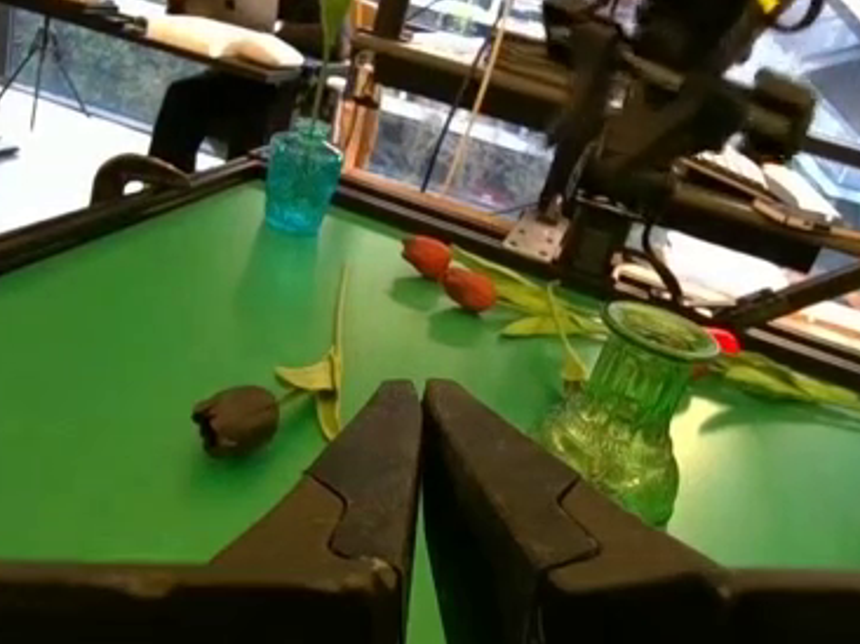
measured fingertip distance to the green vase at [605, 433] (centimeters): 25.9
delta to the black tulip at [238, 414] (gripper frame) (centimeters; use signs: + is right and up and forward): [-6.7, -14.0, 24.8]
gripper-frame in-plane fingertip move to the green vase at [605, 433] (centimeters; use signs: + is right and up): [10.5, -12.3]
